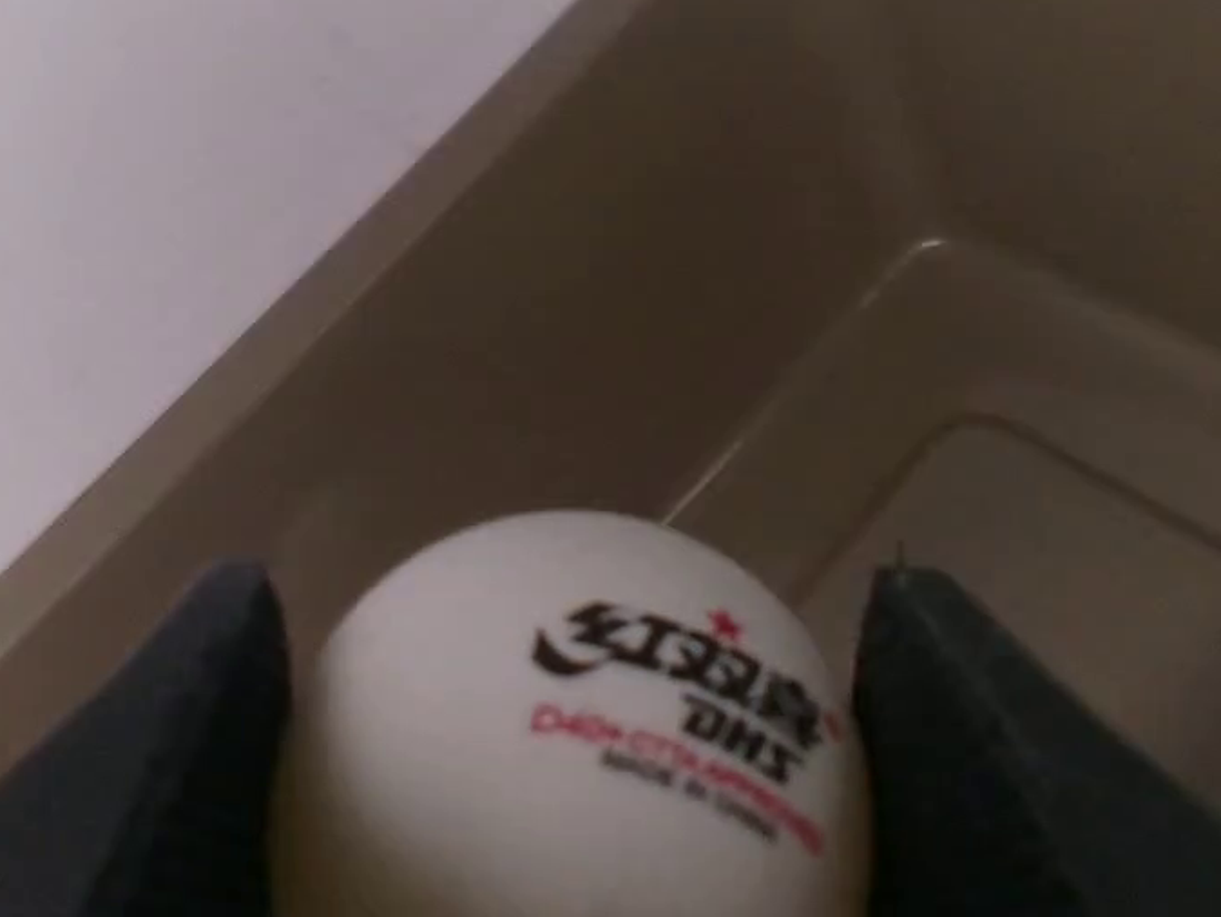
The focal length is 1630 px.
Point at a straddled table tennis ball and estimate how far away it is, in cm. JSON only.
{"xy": [575, 751], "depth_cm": 10.1}
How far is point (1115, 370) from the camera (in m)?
0.321
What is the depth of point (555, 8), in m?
0.325
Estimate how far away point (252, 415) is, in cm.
28.8
